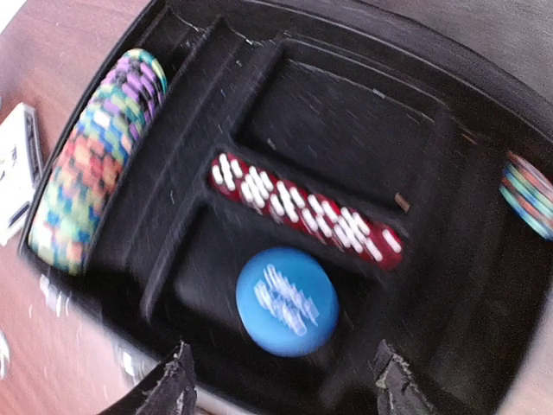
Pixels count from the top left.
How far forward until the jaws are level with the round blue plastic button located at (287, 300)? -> around 4.4 centimetres
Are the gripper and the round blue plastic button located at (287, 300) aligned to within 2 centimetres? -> yep
